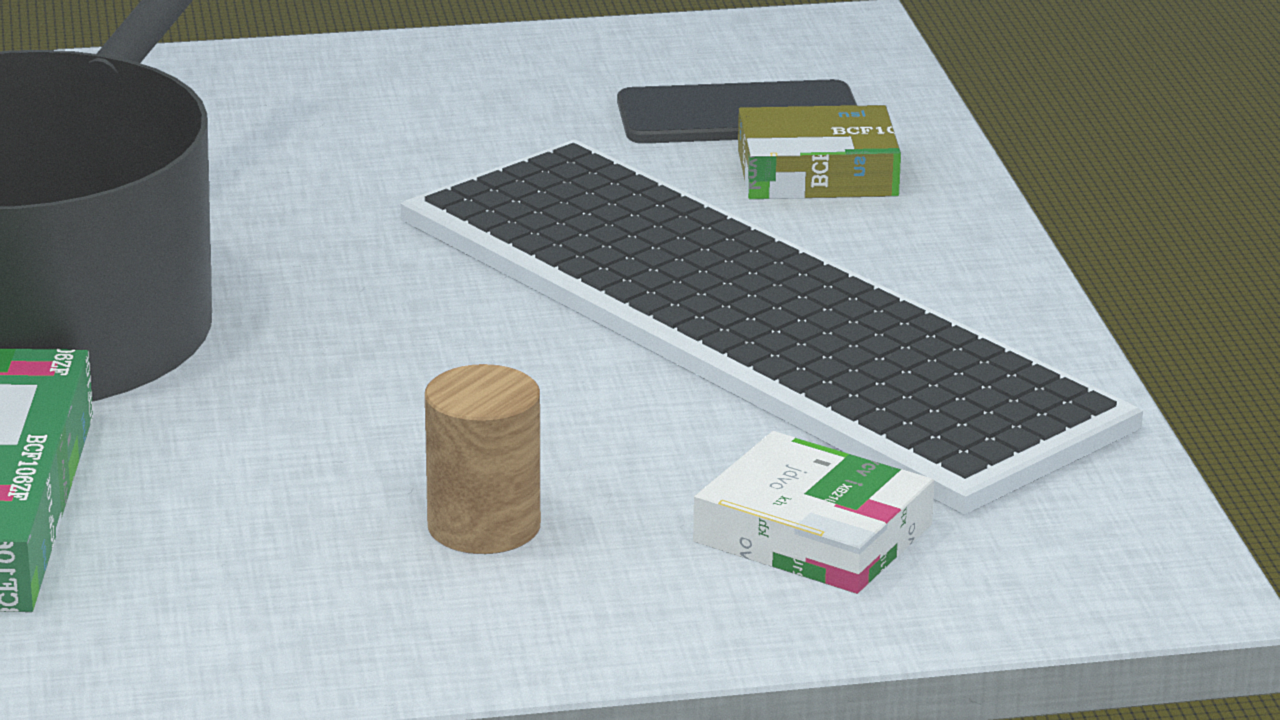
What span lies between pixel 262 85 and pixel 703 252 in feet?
1.216

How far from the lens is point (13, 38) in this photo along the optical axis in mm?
3915

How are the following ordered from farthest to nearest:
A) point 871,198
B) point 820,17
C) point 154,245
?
point 820,17 → point 871,198 → point 154,245

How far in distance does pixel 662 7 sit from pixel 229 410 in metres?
2.251

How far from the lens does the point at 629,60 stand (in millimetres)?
2213

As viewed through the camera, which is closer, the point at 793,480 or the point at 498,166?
the point at 793,480

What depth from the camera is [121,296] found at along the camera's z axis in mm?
1800

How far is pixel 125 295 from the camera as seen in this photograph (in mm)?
1802

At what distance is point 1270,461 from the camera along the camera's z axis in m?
3.109

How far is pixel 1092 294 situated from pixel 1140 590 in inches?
68.66

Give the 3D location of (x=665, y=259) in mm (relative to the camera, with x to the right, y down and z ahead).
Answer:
(14, -54, 1930)

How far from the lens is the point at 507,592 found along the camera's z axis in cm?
165.9

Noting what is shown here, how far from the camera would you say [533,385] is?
66.21 inches

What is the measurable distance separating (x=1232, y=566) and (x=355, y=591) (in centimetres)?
41.3

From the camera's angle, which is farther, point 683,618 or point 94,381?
point 94,381

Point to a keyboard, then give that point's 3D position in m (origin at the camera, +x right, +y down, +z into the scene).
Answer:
(776, 323), at (0.071, -0.019, 1.865)

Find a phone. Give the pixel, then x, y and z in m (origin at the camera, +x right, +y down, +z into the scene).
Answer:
[715,107], at (0.045, -0.151, 2.130)

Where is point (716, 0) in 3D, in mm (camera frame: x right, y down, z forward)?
(86, -406, 4030)

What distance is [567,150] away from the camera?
2053 mm
